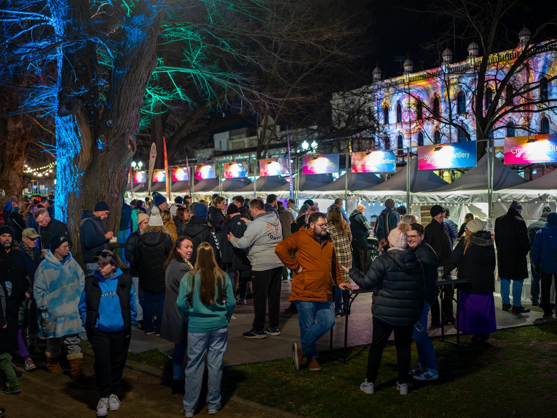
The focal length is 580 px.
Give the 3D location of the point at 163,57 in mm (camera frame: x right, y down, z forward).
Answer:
(-3840, -5051, 19651)

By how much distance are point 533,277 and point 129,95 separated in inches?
323

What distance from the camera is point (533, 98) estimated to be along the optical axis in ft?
88.9

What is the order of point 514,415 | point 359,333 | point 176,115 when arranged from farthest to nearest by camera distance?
point 176,115 > point 359,333 > point 514,415

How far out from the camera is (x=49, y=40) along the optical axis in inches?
473

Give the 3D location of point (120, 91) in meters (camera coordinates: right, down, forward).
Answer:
(-2.94, -2.18, 11.03)

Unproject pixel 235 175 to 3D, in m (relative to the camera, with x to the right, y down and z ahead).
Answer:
(-1.73, -1.37, 23.76)

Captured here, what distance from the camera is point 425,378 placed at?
6.13 metres

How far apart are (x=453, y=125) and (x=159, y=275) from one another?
54.3 feet

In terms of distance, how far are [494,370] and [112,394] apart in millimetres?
4192

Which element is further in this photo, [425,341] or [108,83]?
[108,83]

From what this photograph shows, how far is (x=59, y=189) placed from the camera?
1153cm

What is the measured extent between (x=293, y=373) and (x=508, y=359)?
8.86ft

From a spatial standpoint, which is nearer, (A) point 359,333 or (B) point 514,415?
(B) point 514,415

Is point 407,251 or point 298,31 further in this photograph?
point 298,31

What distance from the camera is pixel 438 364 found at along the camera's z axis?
22.7ft

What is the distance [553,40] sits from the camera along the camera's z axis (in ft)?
67.3

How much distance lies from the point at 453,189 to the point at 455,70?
17510mm

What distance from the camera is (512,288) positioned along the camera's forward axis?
9879 millimetres

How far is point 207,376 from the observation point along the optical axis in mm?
6575

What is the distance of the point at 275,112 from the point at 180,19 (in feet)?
30.4

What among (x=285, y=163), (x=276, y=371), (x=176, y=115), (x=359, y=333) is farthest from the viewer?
(x=176, y=115)

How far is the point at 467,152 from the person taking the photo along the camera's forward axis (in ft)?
48.0
